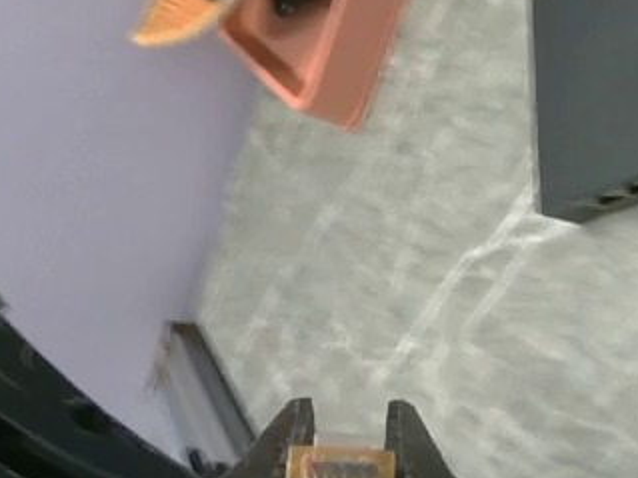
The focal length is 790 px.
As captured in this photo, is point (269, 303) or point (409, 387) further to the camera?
point (269, 303)

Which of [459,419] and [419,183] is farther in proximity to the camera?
[419,183]

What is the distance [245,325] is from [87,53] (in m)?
0.253

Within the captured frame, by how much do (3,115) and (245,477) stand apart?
62.2 cm

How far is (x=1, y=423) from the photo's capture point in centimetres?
15.9

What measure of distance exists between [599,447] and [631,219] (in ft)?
0.302

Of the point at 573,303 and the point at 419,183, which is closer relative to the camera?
the point at 573,303

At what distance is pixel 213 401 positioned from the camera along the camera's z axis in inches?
26.09

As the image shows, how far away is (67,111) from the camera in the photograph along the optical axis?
0.675 meters

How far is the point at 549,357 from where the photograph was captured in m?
0.334

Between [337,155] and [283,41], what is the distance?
117 millimetres

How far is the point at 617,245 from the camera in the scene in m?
0.312

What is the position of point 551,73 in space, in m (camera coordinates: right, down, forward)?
(0.097, -0.069, 0.330)

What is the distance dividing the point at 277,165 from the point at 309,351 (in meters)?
0.164

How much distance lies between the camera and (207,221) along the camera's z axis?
0.754m

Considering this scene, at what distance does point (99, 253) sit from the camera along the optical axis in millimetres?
730

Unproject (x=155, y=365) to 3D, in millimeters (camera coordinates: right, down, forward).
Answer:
(-164, 128, 798)

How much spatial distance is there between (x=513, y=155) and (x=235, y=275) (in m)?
0.337

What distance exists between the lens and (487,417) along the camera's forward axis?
362mm

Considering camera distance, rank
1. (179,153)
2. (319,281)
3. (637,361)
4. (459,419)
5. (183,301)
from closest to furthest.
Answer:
(637,361) → (459,419) → (319,281) → (179,153) → (183,301)

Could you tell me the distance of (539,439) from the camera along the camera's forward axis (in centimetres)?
33.0

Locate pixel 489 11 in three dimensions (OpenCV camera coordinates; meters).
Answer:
(0.088, -0.117, 0.414)

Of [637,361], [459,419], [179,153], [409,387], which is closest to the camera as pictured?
[637,361]
